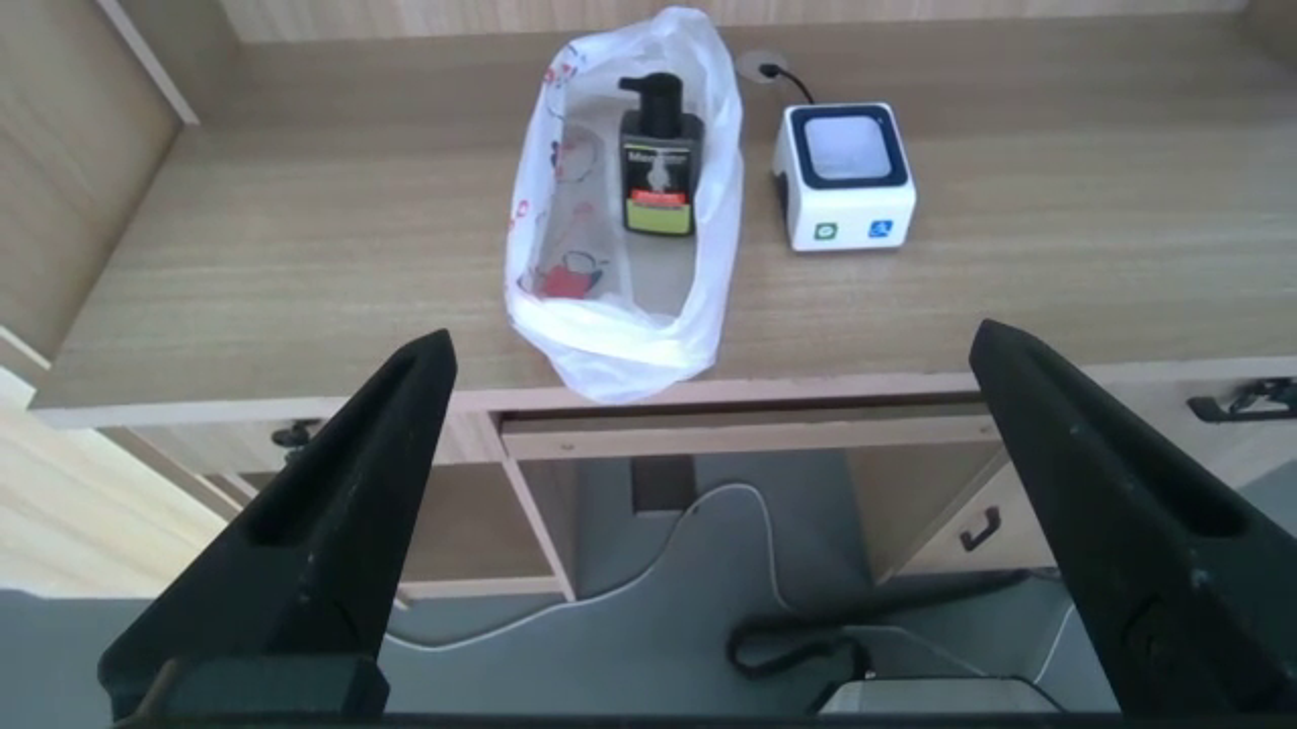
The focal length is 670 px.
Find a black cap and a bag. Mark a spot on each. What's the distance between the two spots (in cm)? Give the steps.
Black cap: at (659, 90), depth: about 47.0 cm
Bag: at (619, 341), depth: about 42.7 cm
Gap in the image plane: about 18.2 cm
Depth gap = 47.0 - 42.7 = 4.3 cm
Total distance = sqrt(gap in the image plane^2 + depth gap^2) = sqrt(18.2^2 + 4.3^2) = 18.7 cm
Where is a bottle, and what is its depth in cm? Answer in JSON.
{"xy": [659, 130], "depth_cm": 48.9}
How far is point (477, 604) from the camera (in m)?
1.111
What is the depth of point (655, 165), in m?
0.512
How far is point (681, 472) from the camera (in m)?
1.232
